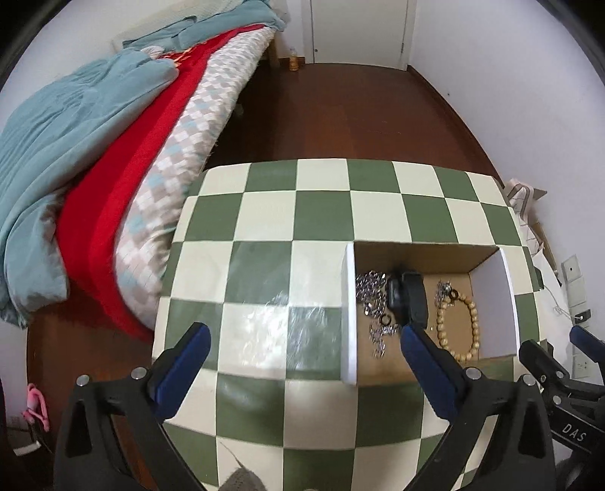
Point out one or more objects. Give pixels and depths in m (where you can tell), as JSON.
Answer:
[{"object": "wooden bead bracelet", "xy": [473, 325]}, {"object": "silver chain", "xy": [372, 290]}, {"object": "small dark ring", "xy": [386, 320]}, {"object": "black watch", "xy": [411, 294], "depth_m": 0.190}, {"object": "open cardboard box", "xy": [349, 309], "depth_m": 0.169}, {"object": "green-and-white checkered table", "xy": [264, 226], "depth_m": 0.284}]

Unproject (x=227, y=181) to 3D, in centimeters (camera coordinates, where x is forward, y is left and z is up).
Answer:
(32.3, 11.5, 11.3)

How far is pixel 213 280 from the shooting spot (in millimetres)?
257

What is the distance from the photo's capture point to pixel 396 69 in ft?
4.795

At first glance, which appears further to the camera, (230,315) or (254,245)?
(254,245)

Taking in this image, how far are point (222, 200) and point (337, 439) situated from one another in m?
0.328

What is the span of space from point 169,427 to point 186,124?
0.538 m

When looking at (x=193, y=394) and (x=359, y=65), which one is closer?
(x=193, y=394)

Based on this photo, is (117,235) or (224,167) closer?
(117,235)

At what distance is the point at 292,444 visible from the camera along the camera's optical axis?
178mm

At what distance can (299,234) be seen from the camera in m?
0.277

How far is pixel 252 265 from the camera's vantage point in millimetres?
263

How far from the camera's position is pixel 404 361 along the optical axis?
208mm

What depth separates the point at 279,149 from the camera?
3.177 ft

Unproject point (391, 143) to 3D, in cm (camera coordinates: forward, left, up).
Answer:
(97.0, -42.1, 54.7)

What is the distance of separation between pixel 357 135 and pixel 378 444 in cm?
114.6

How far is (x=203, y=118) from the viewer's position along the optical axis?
422mm

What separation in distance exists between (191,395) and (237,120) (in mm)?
1317
